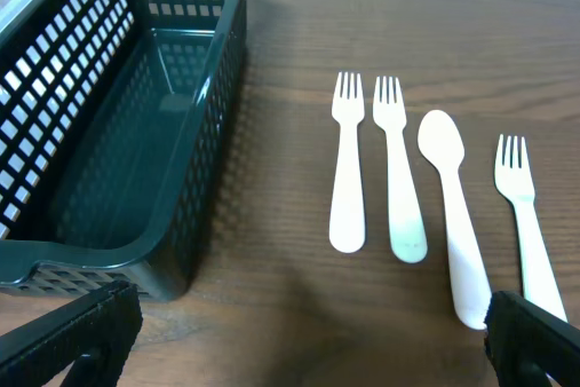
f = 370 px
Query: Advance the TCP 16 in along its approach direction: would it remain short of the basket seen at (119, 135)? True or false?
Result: false
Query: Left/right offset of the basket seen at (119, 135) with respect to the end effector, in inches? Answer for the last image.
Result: left by 5.7
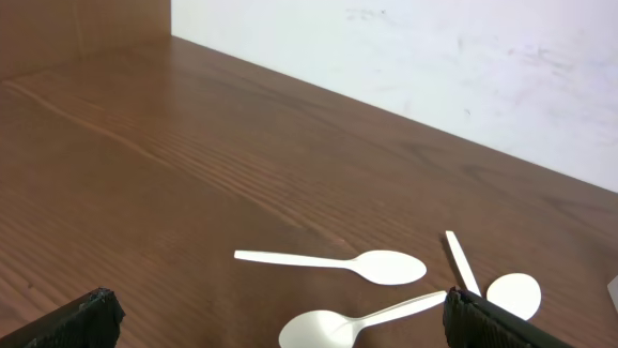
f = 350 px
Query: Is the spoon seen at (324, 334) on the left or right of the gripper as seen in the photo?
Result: right
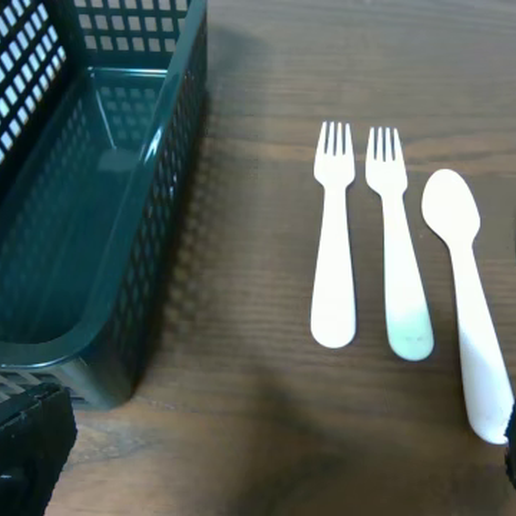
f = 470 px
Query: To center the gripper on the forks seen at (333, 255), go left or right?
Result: right
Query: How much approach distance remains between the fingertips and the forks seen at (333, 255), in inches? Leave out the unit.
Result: 6.5
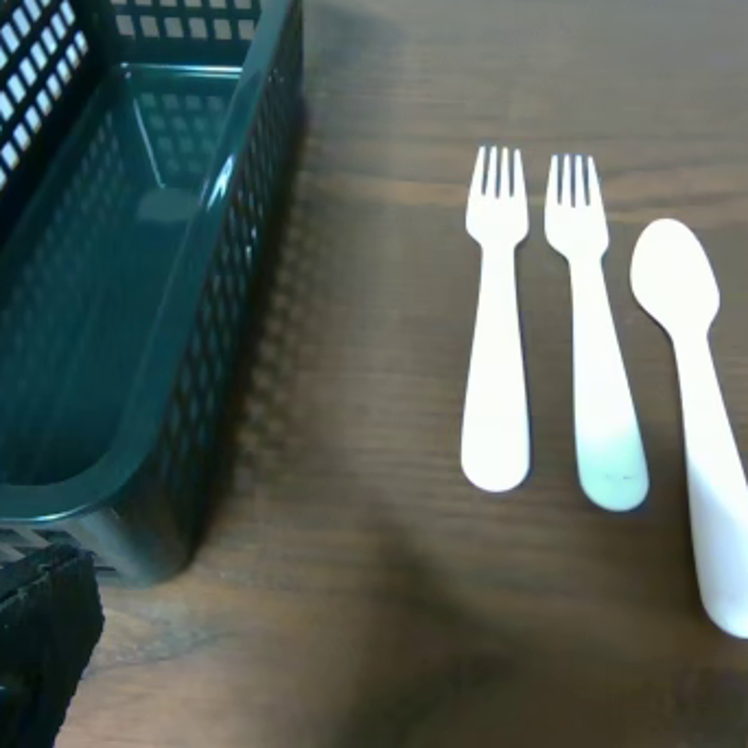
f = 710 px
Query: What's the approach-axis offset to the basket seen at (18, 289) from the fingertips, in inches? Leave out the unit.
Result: 7.2
